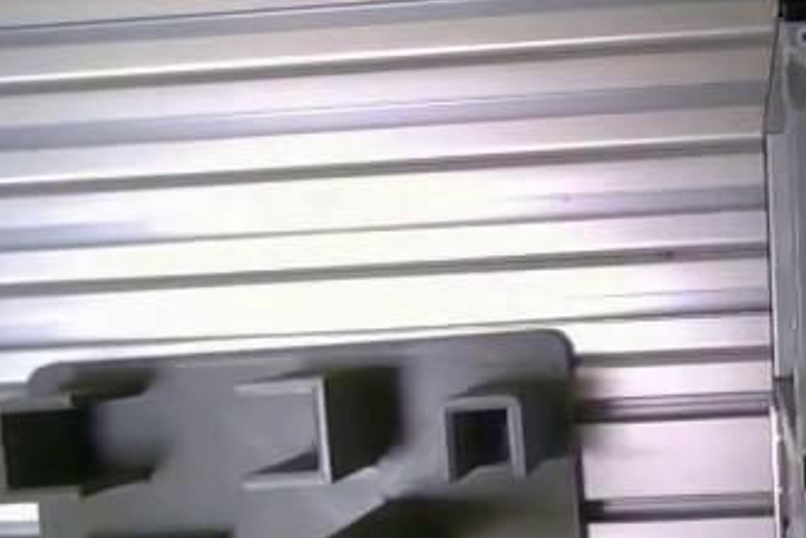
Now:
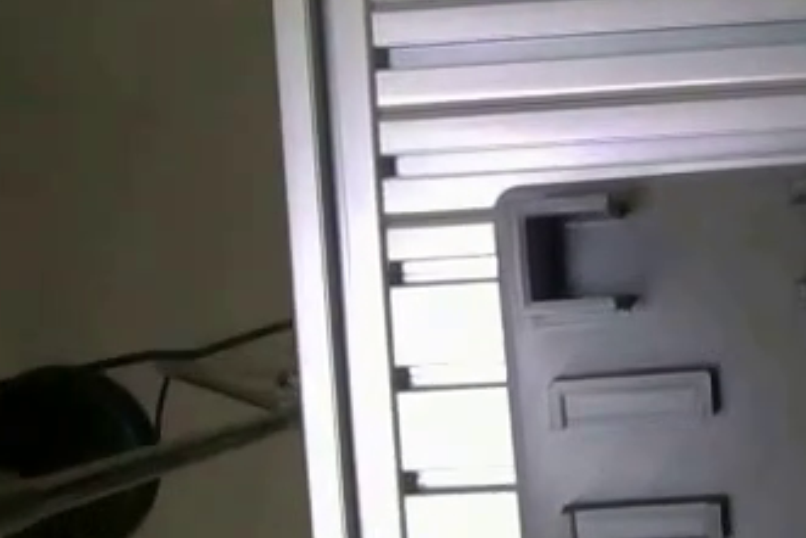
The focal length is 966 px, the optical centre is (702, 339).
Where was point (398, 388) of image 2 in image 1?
out of view
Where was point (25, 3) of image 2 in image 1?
out of view
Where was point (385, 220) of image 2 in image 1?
out of view
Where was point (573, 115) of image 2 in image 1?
[99, 298]
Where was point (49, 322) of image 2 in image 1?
out of view
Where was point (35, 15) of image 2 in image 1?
out of view
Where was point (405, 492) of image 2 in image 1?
out of view
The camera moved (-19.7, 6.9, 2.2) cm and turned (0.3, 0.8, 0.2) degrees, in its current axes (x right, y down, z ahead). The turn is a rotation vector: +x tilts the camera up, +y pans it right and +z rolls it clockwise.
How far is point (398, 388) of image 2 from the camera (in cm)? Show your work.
Same point in image 1: out of view, so can't triangulate
Depth by eye ≈ 36.3 cm
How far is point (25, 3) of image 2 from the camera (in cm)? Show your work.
Same point in image 1: out of view, so can't triangulate
Depth by eye ≈ 113.8 cm
